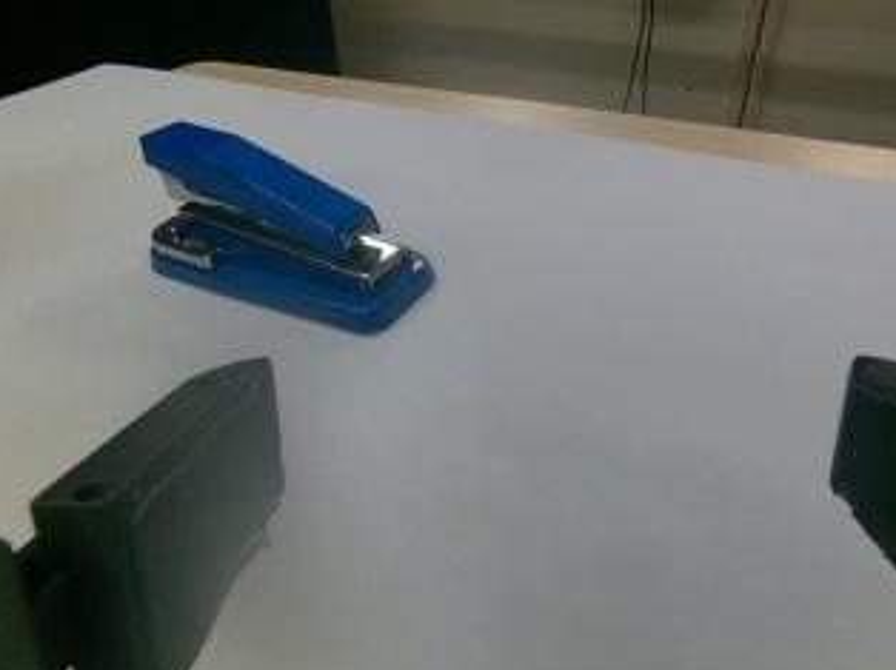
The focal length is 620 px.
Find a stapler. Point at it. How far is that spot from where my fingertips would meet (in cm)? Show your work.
Where the fingertips would meet: pixel (549, 388), depth: about 11.2 cm
Stapler: pixel (269, 238), depth: about 26.1 cm
Ahead = object depth - fingertip depth = 26.1 - 11.2 = 14.9 cm
Right of the fingertips: about -10.6 cm
Down from the fingertips: about -5.3 cm
Straight-line distance = sqrt(ahead^2 + right^2 + down^2) = sqrt(14.9^2 + (-10.6)^2 + (-5.3)^2) = 19.0 cm
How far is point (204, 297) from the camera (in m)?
0.27
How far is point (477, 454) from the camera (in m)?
0.20
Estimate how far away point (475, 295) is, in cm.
26.3
